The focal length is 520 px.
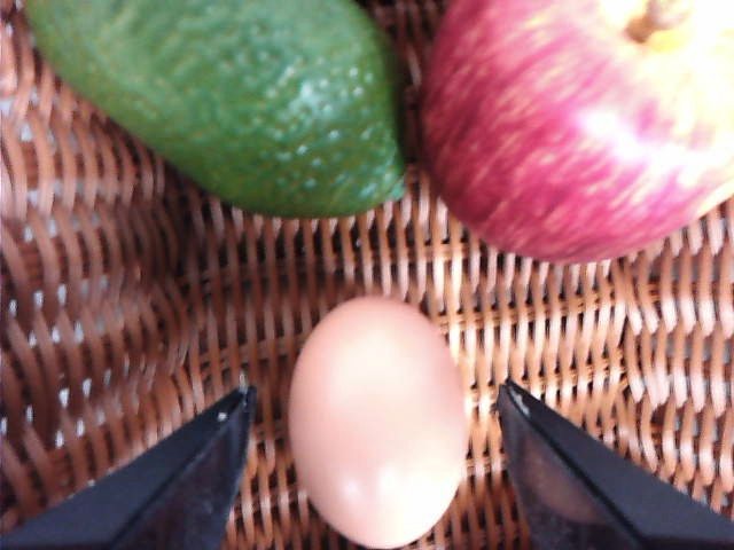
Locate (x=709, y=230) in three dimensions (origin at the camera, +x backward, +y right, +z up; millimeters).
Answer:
(-136, 85, 11)

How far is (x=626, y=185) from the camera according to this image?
0.09 m

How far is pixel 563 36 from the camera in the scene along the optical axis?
80 millimetres

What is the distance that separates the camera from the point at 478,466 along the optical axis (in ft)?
0.52

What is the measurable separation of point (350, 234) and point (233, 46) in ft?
0.22

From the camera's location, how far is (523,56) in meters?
0.08

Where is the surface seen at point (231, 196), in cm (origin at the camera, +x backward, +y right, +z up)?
(-10.9, -3.2, 1.6)

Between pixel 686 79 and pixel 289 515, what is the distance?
0.14m

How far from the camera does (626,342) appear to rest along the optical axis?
0.522 ft

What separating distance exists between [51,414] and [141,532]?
0.04 meters

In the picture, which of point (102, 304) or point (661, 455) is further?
point (661, 455)

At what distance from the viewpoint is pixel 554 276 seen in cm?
15.6

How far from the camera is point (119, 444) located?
0.392ft

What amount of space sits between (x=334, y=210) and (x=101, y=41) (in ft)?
0.17

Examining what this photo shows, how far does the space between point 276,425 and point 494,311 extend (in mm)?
71

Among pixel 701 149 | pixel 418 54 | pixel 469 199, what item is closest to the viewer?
pixel 701 149

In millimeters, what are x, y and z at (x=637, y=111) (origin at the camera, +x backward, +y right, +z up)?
(-80, 39, 25)

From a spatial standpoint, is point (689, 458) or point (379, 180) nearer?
point (379, 180)

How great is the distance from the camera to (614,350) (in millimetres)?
160

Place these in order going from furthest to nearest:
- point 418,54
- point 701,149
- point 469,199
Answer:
point 418,54
point 469,199
point 701,149

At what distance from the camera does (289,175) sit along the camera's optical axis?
0.335 ft

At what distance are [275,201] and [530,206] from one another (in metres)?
0.05
